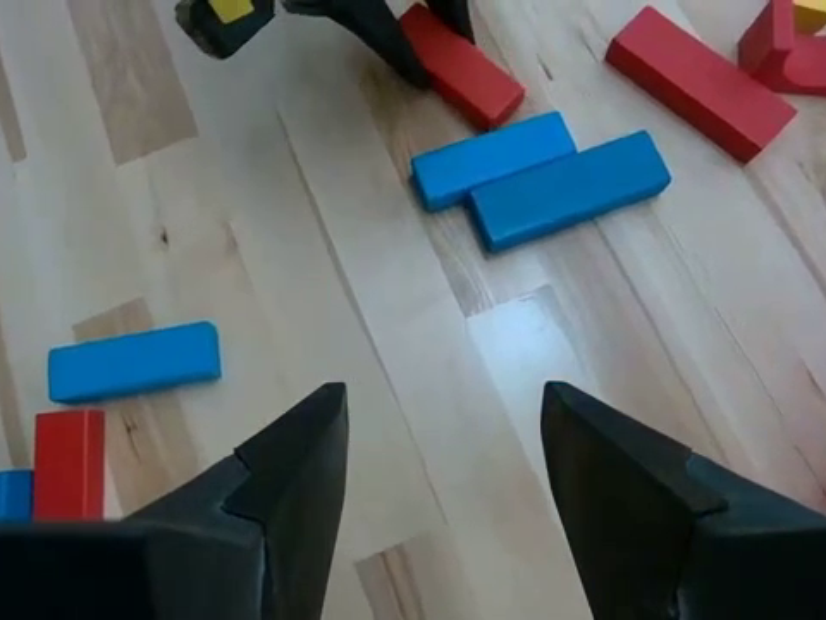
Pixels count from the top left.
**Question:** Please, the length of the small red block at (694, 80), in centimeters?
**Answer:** about 8.8cm

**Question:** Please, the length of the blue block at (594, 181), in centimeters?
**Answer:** about 9.1cm

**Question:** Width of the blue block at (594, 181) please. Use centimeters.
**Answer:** about 3.0cm

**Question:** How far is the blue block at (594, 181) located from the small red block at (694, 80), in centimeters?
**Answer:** about 7.5cm

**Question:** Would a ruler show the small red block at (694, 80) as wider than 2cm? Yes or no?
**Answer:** yes

